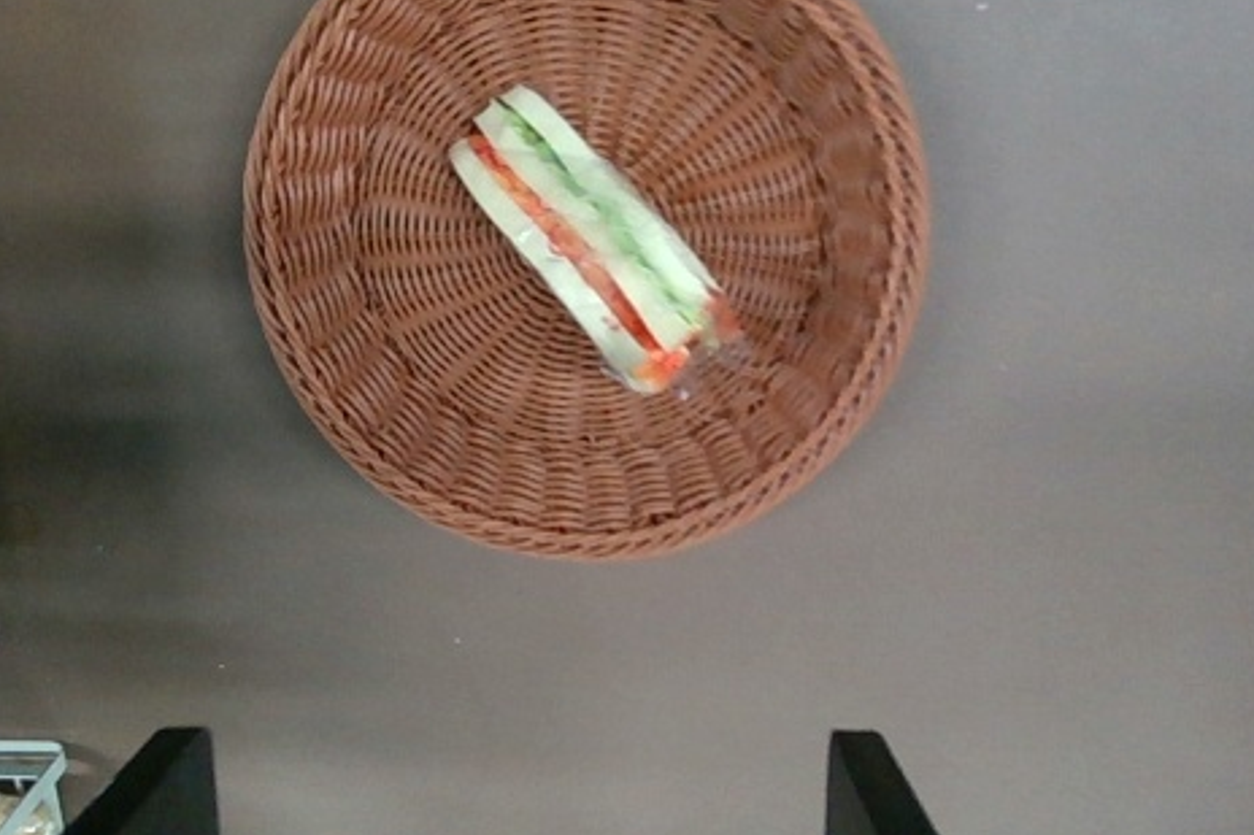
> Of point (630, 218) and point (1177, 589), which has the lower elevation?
point (1177, 589)
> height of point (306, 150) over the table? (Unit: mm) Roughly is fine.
34 mm
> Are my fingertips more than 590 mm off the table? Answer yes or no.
no
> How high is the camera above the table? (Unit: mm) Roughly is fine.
500 mm
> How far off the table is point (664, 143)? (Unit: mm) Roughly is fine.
17 mm
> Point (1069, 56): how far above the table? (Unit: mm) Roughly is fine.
0 mm
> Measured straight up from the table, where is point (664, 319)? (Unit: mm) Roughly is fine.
121 mm
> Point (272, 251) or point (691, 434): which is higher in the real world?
point (272, 251)
